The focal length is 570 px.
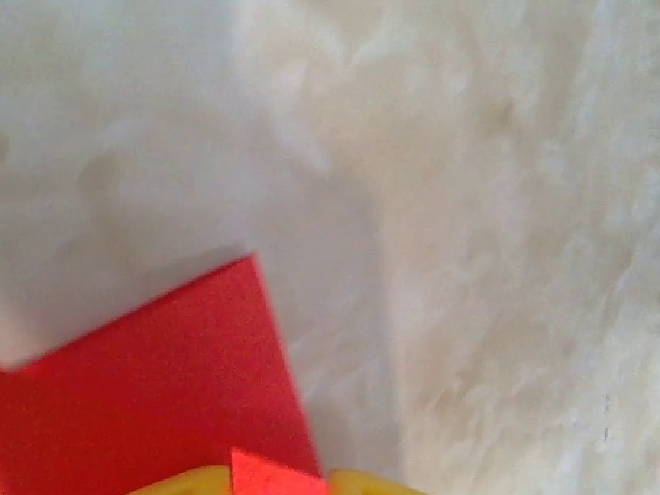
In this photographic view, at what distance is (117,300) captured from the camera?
0.097 meters

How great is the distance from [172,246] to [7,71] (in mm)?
39

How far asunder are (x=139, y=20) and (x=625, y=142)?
0.224 meters

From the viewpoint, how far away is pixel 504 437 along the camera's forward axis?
192 mm

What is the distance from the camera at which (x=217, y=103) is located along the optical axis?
0.365ft

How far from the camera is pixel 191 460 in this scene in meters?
0.105

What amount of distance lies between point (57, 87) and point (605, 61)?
0.219 meters

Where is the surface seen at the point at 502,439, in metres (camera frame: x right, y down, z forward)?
(0.058, 0.064, 0.192)

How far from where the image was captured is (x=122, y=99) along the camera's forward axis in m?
0.097

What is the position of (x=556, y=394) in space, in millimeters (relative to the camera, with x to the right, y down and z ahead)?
(85, 55, 219)

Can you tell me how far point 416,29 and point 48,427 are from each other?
12.8 cm

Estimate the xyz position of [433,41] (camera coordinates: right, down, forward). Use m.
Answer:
(0.027, -0.055, 0.160)

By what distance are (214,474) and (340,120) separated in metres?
0.085

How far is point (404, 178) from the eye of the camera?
15.2 centimetres

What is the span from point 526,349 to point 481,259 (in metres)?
0.044

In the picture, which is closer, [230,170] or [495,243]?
[230,170]

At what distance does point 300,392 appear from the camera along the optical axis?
0.128m

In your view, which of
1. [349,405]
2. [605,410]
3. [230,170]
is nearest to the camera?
[230,170]

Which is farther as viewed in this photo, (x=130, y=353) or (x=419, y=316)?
(x=419, y=316)

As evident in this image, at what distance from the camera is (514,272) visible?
7.63 inches

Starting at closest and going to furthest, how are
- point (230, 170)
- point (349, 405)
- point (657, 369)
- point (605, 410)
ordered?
1. point (230, 170)
2. point (349, 405)
3. point (605, 410)
4. point (657, 369)

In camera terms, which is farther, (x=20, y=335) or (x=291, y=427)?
(x=291, y=427)

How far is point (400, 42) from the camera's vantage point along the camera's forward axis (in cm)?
15.0
